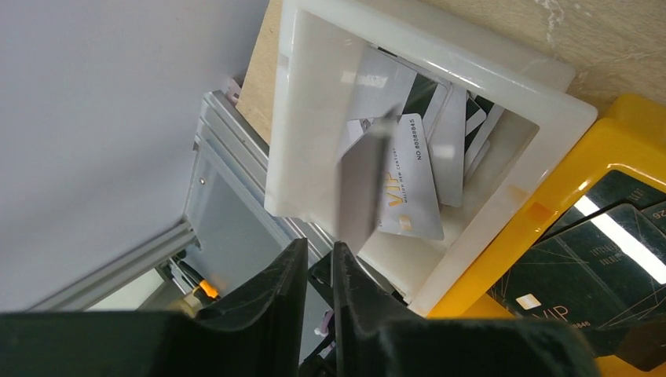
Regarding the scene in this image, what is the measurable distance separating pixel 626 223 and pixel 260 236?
13.65 inches

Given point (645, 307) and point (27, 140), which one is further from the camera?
point (27, 140)

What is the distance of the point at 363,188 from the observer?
23.8 centimetres

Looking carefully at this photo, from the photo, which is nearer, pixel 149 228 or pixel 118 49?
pixel 118 49

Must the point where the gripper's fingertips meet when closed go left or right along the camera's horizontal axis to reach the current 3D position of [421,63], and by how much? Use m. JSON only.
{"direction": "right", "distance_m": 0.037}

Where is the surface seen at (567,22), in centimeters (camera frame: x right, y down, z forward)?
(10.0, -7.4, 14.6)

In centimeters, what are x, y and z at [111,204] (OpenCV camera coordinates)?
(-24.9, 1.4, 36.7)

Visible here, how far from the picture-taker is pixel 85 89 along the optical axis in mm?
234

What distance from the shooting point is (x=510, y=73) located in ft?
0.332

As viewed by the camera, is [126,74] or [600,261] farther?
[126,74]

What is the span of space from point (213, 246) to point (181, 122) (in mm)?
233

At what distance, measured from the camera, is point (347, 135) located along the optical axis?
22.6cm

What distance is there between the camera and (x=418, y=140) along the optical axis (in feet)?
0.635

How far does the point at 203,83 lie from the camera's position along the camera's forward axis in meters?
0.321

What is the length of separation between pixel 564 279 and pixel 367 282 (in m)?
0.134

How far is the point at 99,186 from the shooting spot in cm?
33.1

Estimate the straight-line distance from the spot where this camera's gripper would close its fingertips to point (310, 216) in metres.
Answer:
0.106

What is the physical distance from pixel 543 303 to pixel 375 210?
0.377 ft

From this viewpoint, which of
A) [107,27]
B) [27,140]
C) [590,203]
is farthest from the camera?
[27,140]

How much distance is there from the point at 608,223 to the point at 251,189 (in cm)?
30.7

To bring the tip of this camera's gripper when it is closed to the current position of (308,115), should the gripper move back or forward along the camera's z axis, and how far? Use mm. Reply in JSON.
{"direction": "forward", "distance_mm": 37}

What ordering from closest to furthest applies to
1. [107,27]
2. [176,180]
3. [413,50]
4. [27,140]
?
[413,50]
[107,27]
[27,140]
[176,180]

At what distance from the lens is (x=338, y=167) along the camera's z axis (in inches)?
9.81

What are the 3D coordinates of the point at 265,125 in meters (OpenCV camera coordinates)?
(-0.068, -0.062, 0.315)

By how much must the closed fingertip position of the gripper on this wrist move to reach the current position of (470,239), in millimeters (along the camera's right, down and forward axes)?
(61, -5, -12)

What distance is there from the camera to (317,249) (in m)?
0.339

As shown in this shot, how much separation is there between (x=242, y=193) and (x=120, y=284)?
25.0 centimetres
